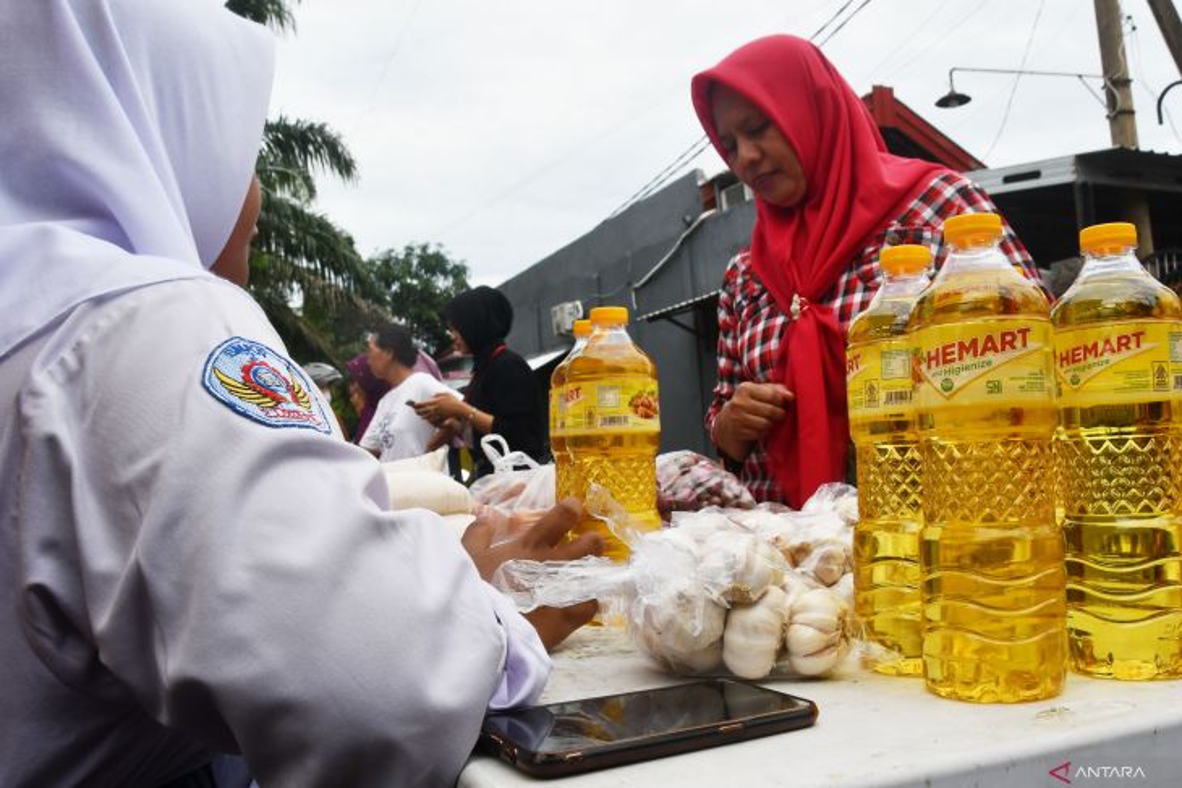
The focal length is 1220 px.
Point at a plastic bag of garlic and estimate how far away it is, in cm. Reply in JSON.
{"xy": [719, 588], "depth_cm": 74.5}
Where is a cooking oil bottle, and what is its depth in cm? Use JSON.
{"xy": [986, 476], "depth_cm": 70.5}
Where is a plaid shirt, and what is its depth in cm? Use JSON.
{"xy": [846, 296], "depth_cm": 120.8}
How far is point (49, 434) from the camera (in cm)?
63.4
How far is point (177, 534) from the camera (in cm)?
60.9
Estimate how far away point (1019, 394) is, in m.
0.677
